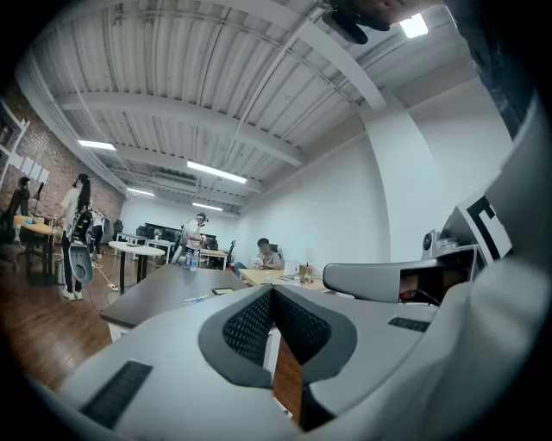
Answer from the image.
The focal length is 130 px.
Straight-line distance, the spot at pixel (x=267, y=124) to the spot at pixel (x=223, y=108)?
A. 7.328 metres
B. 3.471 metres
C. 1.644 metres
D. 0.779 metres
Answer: D
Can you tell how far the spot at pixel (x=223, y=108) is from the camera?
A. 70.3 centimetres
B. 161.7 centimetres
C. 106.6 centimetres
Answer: B
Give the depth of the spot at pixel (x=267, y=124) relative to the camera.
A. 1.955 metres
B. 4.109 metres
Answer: A
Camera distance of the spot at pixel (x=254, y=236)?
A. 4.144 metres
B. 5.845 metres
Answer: A
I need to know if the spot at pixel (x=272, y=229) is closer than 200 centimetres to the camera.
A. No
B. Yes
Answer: A
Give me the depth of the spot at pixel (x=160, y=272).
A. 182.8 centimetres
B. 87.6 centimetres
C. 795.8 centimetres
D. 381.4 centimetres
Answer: B
